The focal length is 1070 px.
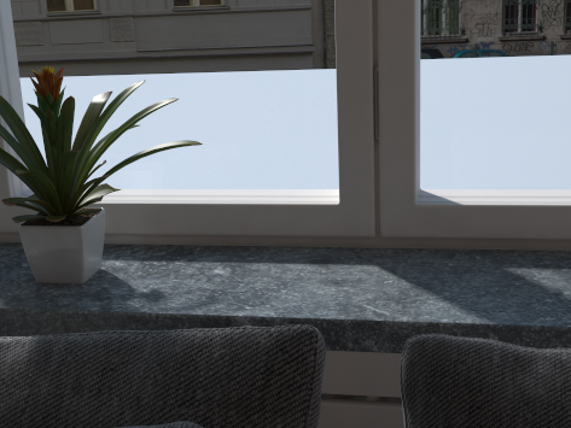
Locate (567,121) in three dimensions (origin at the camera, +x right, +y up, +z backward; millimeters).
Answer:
(11950, 3891, -46811)

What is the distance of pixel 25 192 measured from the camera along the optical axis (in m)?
35.1

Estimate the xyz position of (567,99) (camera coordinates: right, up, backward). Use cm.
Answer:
(1236, 498, -4851)

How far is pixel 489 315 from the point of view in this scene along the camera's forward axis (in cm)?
143

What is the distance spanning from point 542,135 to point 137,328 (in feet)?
152

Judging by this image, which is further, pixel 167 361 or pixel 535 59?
pixel 535 59

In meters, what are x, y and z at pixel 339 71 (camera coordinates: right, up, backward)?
(0.08, 0.22, -1.66)

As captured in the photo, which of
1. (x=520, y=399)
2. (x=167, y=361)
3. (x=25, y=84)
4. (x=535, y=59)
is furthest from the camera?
(x=25, y=84)

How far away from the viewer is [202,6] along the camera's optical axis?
188 ft

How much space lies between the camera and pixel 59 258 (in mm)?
1603

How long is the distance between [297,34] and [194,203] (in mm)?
55447

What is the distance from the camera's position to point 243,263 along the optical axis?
1.68m

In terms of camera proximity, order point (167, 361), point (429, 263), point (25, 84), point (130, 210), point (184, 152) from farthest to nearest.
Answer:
point (25, 84), point (184, 152), point (130, 210), point (429, 263), point (167, 361)

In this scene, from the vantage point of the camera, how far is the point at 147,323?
1.49 meters

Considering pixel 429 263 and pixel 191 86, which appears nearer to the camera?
pixel 429 263

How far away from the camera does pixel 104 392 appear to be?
121 cm

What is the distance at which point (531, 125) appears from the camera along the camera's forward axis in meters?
47.1

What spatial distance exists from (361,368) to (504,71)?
52664mm

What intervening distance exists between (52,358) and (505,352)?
52 cm

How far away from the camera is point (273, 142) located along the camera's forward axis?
4945 cm

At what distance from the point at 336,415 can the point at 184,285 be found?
1.01ft

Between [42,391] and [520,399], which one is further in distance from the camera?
[42,391]

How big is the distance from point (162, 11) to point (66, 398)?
57.8 metres
